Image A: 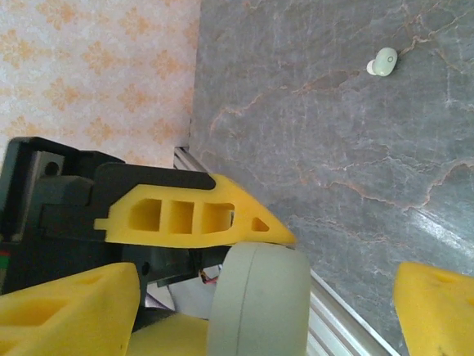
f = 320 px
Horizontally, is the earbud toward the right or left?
right
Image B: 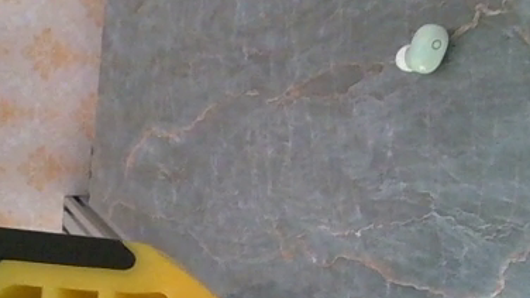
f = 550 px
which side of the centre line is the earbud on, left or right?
right
